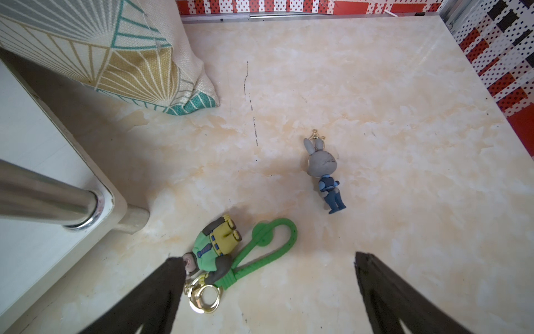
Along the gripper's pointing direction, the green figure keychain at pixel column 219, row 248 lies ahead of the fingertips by 0.063 meters.
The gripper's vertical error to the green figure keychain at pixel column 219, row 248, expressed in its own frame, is 0.059 meters down.
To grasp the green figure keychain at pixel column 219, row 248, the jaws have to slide left.
